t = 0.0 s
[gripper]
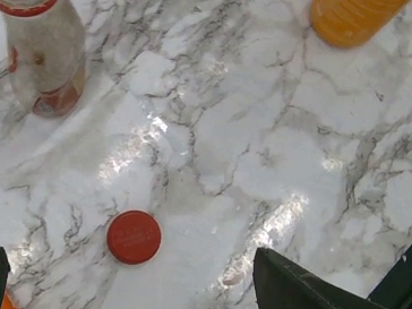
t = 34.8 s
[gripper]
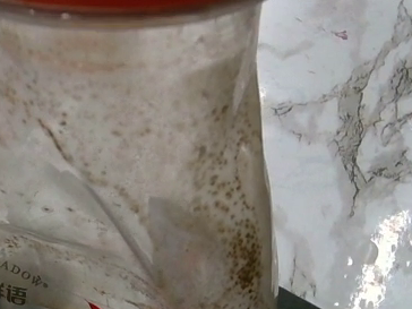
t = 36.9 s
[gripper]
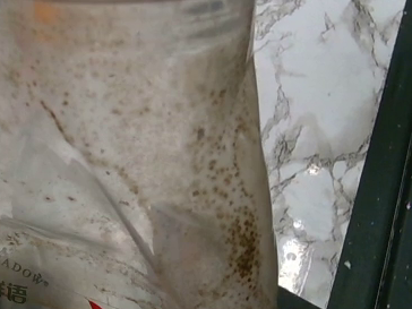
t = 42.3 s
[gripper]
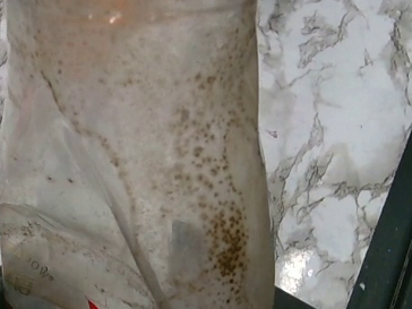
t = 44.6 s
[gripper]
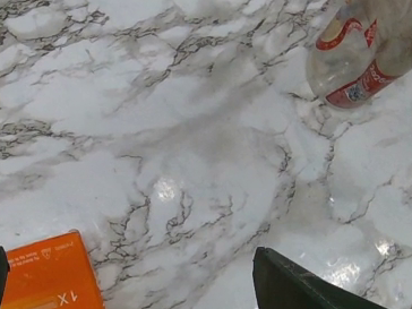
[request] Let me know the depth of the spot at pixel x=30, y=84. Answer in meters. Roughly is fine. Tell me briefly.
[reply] It's 0.29 m away.
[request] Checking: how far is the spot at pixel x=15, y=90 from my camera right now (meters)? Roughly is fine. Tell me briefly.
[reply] 0.28 m or so.
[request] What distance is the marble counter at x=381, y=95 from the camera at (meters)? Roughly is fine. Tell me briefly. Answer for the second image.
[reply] The marble counter at x=381, y=95 sits about 0.30 m away.
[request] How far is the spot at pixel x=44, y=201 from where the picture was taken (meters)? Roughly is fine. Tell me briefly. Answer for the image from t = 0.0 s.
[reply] I'd say 0.32 m.
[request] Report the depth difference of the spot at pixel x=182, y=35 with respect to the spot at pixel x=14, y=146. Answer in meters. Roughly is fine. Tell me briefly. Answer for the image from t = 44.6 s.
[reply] The spot at pixel x=182, y=35 is farther by 0.05 m.
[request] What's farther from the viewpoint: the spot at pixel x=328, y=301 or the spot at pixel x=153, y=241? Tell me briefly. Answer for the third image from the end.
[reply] That's the spot at pixel x=328, y=301.
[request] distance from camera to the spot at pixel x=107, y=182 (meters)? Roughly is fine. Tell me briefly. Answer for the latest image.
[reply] Around 0.28 m.
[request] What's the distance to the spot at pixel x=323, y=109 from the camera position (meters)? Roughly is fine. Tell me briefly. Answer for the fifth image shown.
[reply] Roughly 0.34 m.
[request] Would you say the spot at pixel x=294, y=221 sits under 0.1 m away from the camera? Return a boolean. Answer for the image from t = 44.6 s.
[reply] false
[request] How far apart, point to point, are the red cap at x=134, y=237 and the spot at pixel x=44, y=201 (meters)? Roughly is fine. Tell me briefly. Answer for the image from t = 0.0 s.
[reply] Roughly 0.07 m.
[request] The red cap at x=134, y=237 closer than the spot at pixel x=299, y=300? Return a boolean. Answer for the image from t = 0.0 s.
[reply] false
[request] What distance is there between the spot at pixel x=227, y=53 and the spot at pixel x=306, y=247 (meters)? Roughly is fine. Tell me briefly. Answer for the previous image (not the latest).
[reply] approx 0.31 m
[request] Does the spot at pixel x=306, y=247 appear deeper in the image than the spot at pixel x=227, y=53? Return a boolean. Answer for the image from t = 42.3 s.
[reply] true
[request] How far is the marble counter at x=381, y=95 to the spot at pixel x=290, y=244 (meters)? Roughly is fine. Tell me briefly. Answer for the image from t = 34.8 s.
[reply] Around 0.11 m, point to point.
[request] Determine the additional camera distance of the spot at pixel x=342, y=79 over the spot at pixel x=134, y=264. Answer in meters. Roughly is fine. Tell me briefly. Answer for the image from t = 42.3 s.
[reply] 0.37 m farther.
